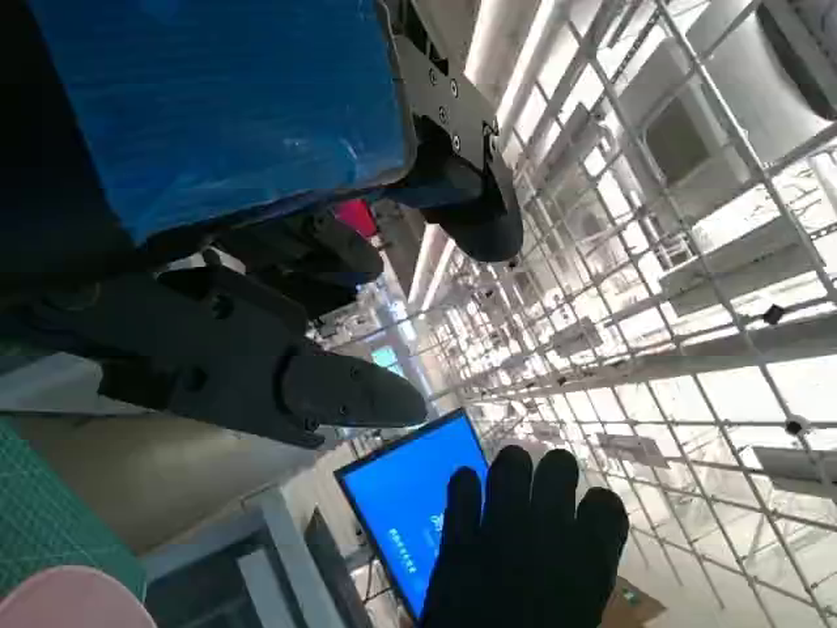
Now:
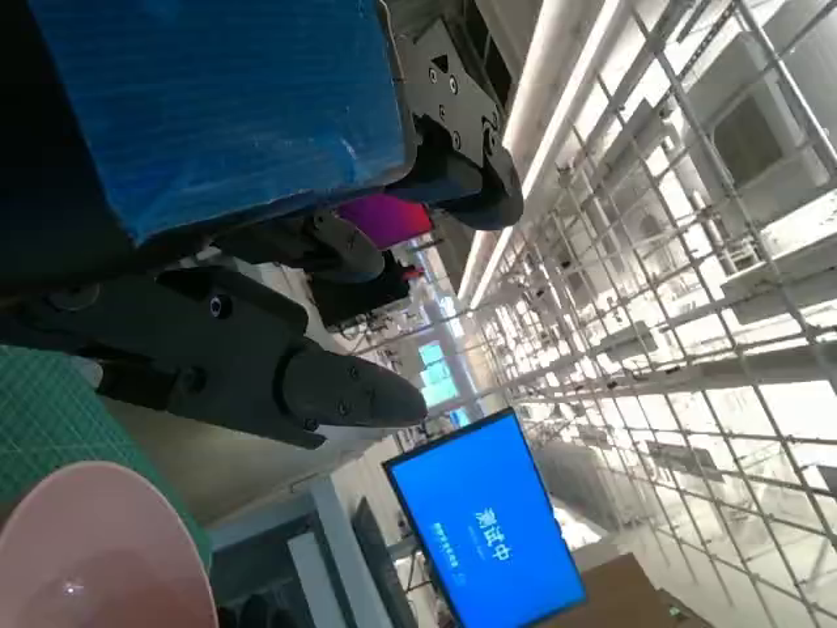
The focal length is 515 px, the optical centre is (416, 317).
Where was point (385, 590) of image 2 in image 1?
[342, 605]
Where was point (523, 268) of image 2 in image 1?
[472, 270]
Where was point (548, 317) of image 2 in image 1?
[498, 317]
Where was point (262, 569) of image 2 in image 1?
[211, 592]
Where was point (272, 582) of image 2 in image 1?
[224, 604]
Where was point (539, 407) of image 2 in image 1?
[493, 406]
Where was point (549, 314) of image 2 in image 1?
[499, 314]
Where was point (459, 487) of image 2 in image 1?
[414, 491]
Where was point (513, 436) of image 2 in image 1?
[466, 435]
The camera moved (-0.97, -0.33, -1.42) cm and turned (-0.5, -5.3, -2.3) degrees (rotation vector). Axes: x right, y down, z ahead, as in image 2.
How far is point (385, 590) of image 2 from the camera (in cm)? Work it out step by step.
Match in image 1: (342, 605)
Lens distortion: small
Without the rotation = (342, 605) rotated by (0.5, 5.3, 2.3) degrees = (379, 594)
Parallax in x = 379 - 385 = -6 px, too small to triangulate
Depth ~ 105.8 cm
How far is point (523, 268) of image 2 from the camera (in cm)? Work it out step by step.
Match in image 1: (472, 270)
Lens distortion: small
Without the rotation = (472, 270) rotated by (0.5, 5.3, 2.3) degrees = (523, 268)
Parallax in x = 523 - 523 = 0 px, too small to triangulate
Depth ~ 583.2 cm
